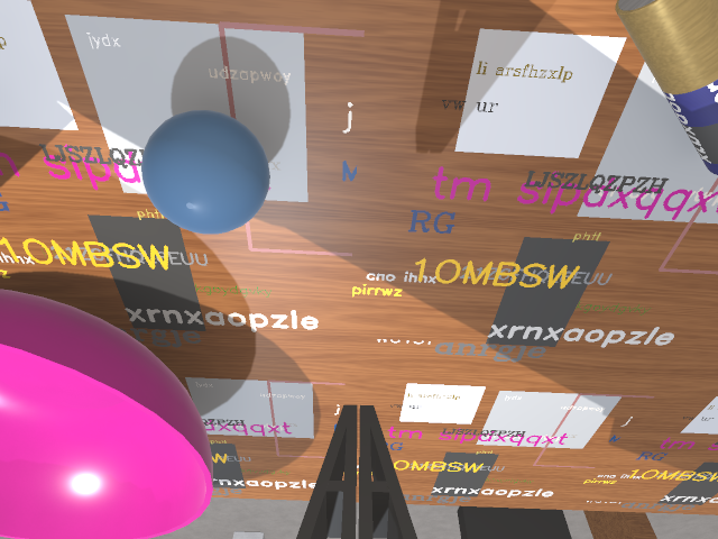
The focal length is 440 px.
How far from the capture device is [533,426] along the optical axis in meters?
0.277

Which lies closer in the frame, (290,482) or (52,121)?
(52,121)

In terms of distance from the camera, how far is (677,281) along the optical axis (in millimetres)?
198

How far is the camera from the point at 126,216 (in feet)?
0.587

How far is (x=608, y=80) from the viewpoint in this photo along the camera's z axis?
143 millimetres

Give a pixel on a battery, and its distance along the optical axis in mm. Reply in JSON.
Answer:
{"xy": [681, 62], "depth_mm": 121}

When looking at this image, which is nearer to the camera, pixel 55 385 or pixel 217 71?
pixel 217 71

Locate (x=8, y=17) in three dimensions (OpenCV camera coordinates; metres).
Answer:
(-0.107, -0.077, 0.133)

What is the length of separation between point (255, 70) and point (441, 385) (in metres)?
0.189

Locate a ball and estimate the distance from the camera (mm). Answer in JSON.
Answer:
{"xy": [205, 172], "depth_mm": 125}

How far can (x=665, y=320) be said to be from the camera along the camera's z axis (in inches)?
8.44

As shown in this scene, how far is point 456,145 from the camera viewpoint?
158 millimetres

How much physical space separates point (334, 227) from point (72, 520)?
0.248 metres

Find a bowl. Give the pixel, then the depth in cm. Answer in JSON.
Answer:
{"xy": [90, 434], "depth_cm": 27.1}

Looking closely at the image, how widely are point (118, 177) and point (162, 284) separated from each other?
0.181 ft

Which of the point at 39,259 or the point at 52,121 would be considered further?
the point at 39,259

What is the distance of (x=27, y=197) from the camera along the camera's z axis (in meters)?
0.174

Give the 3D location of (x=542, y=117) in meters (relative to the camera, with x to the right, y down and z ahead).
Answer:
(0.063, -0.053, 0.151)

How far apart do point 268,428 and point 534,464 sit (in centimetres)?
18.8

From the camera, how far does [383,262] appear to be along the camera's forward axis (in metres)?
0.193
